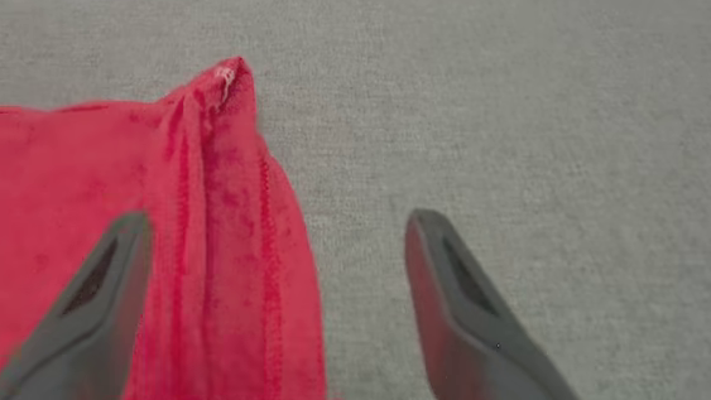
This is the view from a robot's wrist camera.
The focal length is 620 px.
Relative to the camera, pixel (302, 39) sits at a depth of 28.9 centimetres.
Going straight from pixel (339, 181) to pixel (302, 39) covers 9.5 centimetres.
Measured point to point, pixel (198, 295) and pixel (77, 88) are 12.9 centimetres apart.
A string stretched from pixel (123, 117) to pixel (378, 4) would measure 15.1 centimetres.
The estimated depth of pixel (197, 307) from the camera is 17.4 centimetres.
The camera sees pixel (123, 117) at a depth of 23.1 centimetres.
